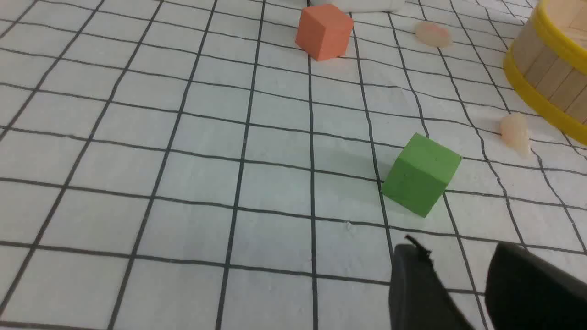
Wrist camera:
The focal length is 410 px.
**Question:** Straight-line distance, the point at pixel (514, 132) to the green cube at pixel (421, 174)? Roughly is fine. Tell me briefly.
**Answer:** Roughly 16 cm in a straight line.

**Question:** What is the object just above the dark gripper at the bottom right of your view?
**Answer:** A green block

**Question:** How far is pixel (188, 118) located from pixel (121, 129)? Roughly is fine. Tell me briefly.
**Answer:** Looks like 4 cm.

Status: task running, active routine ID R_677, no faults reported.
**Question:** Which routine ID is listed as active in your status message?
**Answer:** The active routine ID is R_677.

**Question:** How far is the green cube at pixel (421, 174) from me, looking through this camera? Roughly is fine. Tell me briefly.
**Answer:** About 26 cm from the camera.

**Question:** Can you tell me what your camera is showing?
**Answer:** I see a white surface with a dark grid, with a few colored blocks and small items on it, a yellowish round container at the right edge, and part of a dark gripper at the bottom.

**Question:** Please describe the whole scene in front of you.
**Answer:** A white surface marked with dark grid lines fills most of the view, with a green block right of center and a reddish-orange block near the top. Two small pale tan items lie toward the right, near a yellow, round-sided container that is cut off by the edge. Dark gripper fingers show at the bottom right, and part of a white object is visible at the top.

